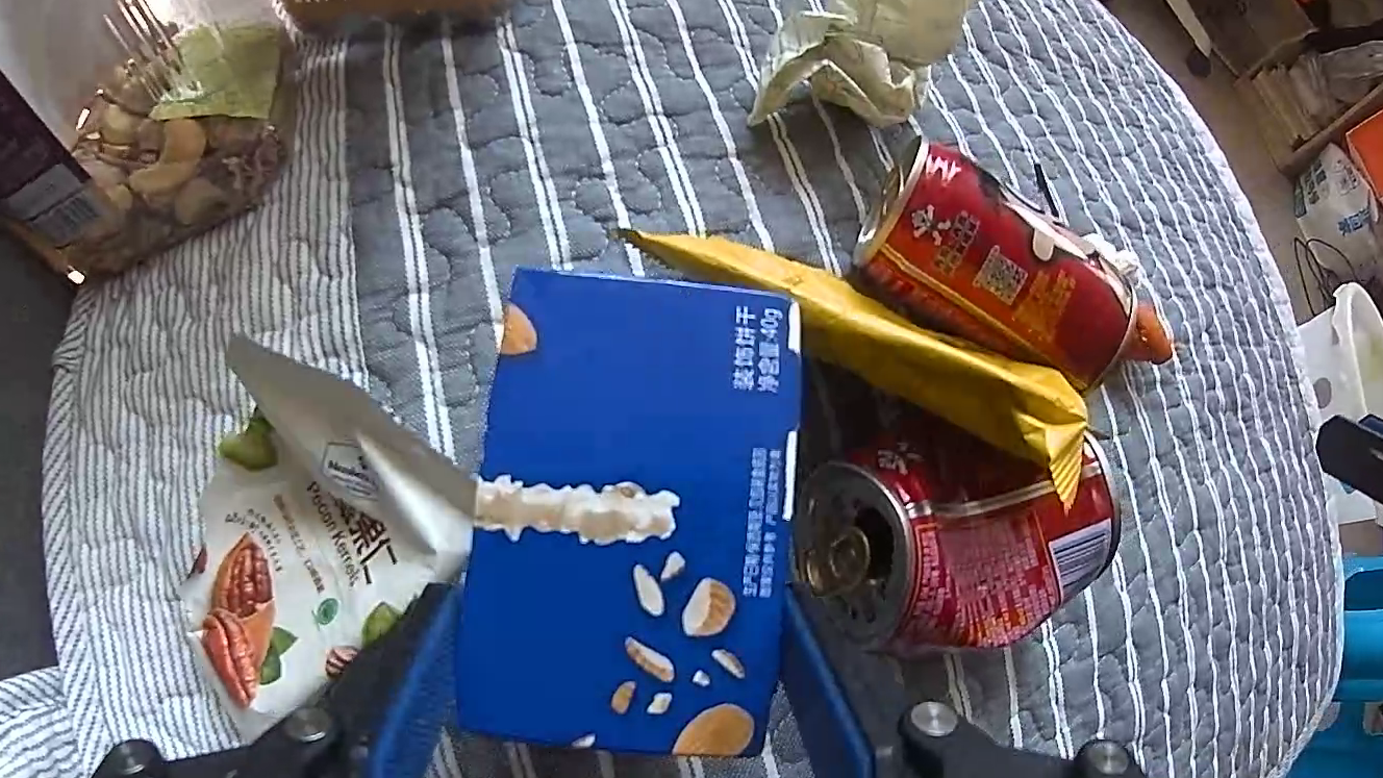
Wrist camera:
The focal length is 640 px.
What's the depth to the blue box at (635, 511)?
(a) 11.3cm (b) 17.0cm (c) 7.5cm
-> a
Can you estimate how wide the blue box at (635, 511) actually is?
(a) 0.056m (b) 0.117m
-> a
